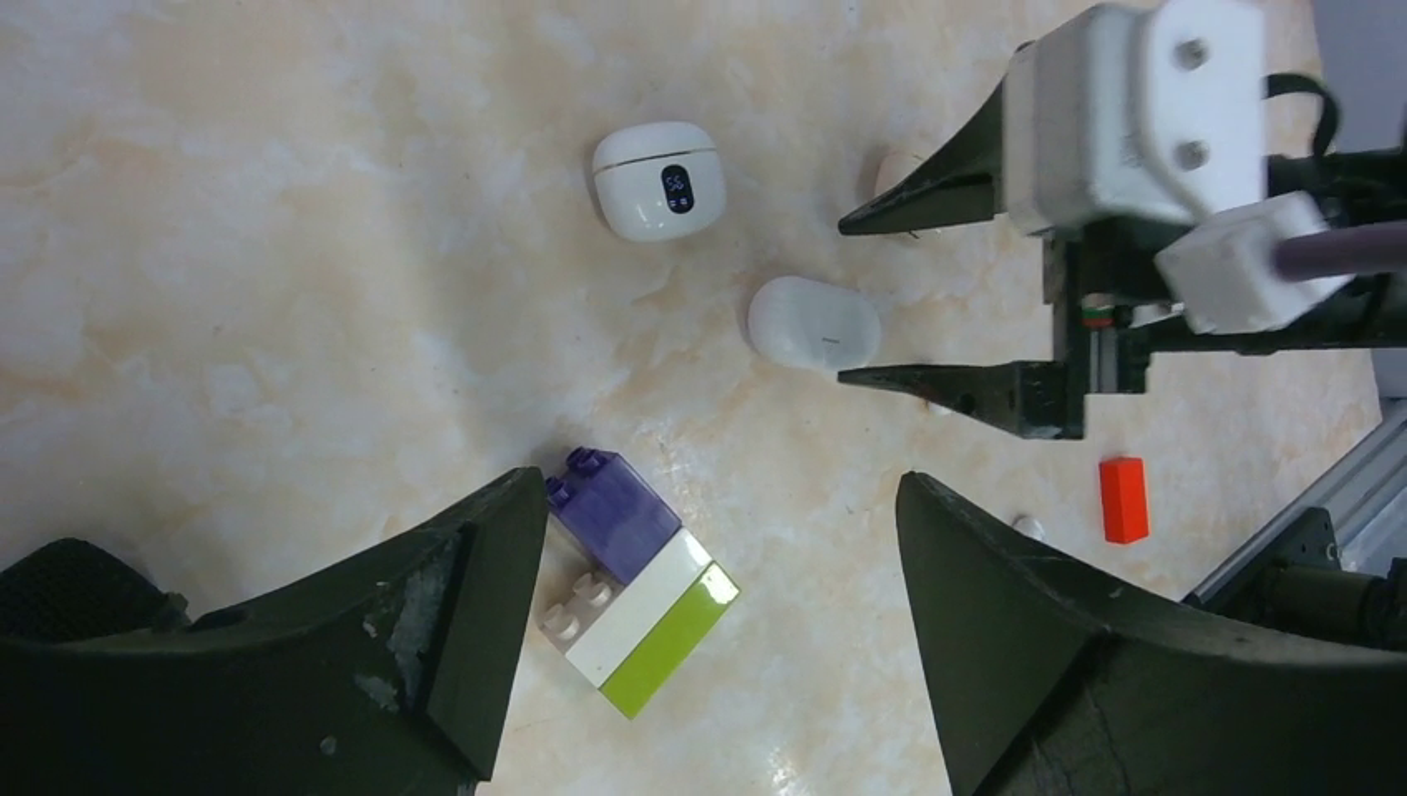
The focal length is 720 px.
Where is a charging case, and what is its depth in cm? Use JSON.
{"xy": [657, 166], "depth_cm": 27.7}
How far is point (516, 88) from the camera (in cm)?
27.5
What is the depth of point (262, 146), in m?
0.23
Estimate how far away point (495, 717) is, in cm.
12.0
